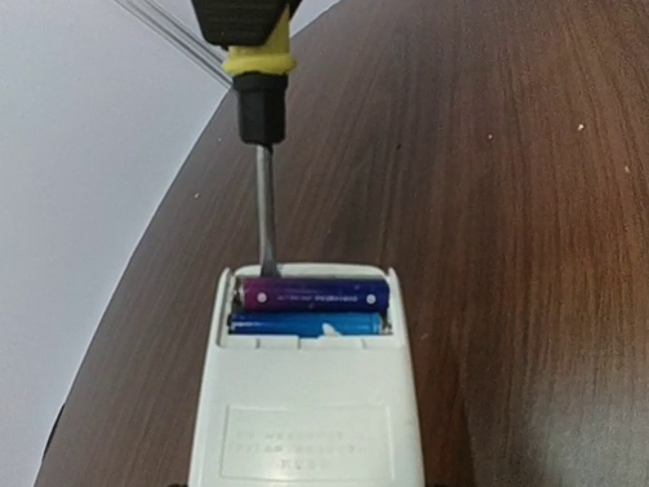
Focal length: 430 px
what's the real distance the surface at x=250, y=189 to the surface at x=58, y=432 363 millimeters
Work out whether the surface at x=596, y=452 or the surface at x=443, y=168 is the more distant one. The surface at x=443, y=168
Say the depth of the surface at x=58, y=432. 403 millimeters
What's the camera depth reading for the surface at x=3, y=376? 413 millimeters
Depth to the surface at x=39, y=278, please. 477 millimeters
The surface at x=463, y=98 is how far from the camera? 207 millimeters
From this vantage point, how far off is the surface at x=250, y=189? 345 millimeters
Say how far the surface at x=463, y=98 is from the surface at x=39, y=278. 528 millimeters
